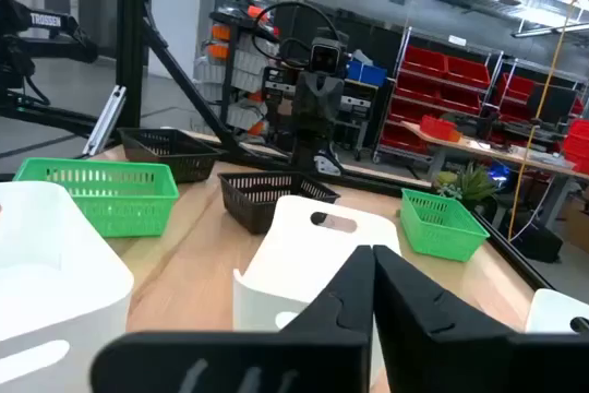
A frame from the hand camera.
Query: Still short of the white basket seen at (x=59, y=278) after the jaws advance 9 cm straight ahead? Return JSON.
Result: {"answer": true}
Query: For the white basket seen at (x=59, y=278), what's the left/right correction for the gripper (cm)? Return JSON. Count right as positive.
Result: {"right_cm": -26.0}
